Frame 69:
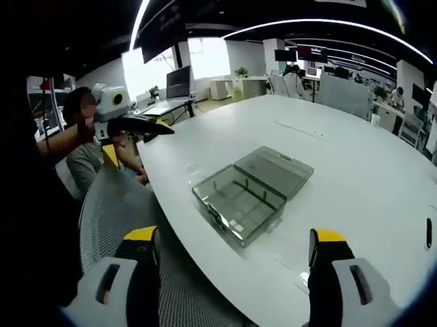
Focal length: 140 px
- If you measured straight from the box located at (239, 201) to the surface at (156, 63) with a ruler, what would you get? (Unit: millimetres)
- about 4537mm
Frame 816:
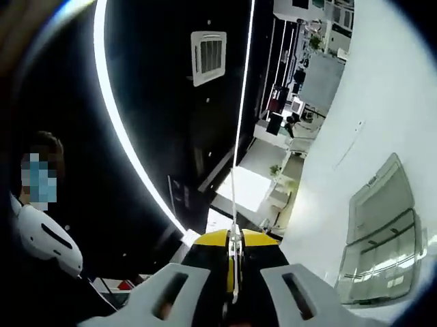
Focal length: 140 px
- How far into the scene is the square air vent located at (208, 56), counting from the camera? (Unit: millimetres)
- about 2000mm
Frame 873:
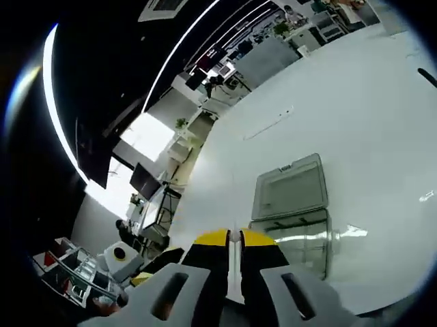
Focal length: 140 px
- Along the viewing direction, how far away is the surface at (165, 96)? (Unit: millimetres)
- about 5151mm
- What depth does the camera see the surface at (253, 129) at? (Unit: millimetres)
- about 623mm
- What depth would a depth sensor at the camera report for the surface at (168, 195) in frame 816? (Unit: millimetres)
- about 2943mm
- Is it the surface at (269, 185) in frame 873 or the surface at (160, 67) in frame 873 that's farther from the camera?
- the surface at (160, 67) in frame 873
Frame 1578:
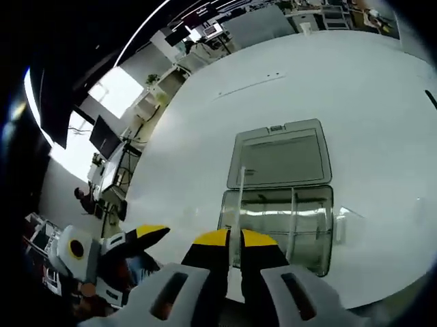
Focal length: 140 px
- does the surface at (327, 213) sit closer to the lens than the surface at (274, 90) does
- yep
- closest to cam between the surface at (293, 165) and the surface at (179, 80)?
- the surface at (293, 165)
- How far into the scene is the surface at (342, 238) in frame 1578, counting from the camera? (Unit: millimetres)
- about 139mm
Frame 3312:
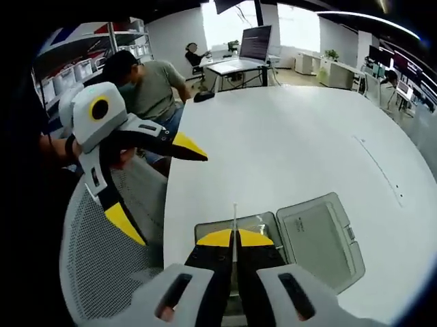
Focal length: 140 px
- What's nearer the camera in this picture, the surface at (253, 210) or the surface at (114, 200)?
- the surface at (114, 200)
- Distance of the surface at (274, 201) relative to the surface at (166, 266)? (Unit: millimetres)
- about 232mm
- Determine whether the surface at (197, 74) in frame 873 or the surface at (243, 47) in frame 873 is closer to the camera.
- the surface at (243, 47) in frame 873
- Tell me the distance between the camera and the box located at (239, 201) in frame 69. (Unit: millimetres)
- about 310mm
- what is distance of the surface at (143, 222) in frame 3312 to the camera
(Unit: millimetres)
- about 226mm
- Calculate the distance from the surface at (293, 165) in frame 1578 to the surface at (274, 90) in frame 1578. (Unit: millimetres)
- about 269mm
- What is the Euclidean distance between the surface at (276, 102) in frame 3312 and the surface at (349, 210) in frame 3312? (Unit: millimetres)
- about 474mm
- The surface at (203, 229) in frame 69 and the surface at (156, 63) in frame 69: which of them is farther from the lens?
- the surface at (156, 63) in frame 69
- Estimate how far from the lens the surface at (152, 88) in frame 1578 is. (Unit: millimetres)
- about 3049mm
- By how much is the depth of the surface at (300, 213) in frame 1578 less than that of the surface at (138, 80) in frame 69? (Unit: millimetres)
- 2666mm
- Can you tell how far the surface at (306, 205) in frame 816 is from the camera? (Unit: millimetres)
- about 678mm
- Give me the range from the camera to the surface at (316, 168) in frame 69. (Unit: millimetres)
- about 357mm
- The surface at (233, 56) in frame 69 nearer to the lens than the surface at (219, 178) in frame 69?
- nope
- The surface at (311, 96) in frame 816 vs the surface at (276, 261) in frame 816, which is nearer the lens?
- the surface at (276, 261) in frame 816
